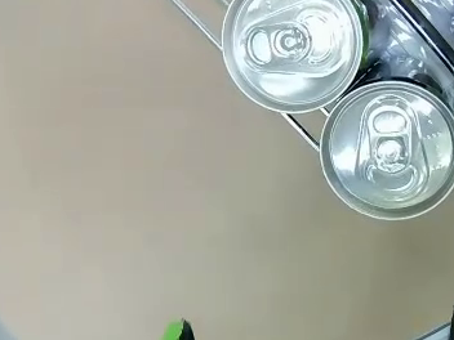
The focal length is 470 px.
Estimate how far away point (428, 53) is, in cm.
25.8
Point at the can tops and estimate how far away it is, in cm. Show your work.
Position in the image: (391, 148)
Endpoints: (391, 80), (391, 219)
Size in pixels = 219 − 80 = 139 px
Actual size ≈ 5.2 cm
Distance from the camera = focal length × actual size / size in pixels = 470 × 5.2 / 139 = 17.6 cm
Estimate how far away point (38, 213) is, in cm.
40.6
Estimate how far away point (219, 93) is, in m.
0.308
